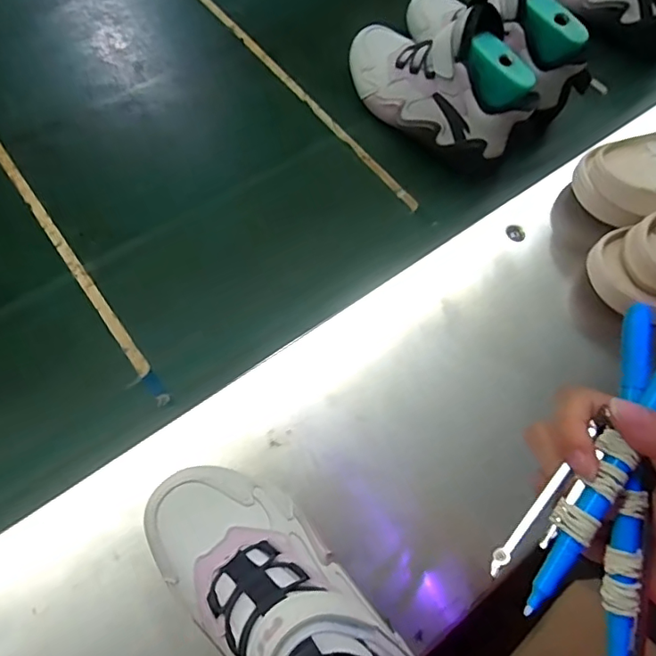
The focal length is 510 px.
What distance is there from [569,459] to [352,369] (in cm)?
21.6

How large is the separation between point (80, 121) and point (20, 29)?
17.4 centimetres

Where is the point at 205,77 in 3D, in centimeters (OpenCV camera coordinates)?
(-14.0, -28.5, 59.1)

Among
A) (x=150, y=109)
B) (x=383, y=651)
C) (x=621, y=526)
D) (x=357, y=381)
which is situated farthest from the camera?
(x=150, y=109)

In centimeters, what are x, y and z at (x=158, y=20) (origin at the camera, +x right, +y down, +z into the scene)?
(-20.5, -37.0, 63.0)

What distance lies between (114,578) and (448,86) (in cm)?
50.4

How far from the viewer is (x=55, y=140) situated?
0.545 metres

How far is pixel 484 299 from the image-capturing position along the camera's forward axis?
1.463ft

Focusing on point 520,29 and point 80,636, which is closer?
point 80,636

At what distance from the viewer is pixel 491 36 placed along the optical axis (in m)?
0.473

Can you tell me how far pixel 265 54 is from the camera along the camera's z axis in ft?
2.009

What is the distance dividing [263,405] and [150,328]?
0.433ft

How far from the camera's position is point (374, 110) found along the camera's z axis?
57.1cm

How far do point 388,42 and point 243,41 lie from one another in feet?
0.576

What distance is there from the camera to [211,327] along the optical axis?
1.517ft

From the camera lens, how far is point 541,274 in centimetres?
46.8

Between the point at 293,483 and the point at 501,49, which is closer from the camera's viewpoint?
the point at 293,483

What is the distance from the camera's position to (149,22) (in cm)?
62.8

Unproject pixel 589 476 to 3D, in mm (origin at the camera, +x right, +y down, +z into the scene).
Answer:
(109, 62, 210)

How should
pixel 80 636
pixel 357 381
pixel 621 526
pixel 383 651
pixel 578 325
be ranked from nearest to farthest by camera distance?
pixel 621 526, pixel 383 651, pixel 80 636, pixel 357 381, pixel 578 325

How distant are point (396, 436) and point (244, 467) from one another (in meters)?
0.118

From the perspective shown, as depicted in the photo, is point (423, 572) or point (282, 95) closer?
point (423, 572)

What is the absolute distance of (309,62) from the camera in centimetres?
60.1
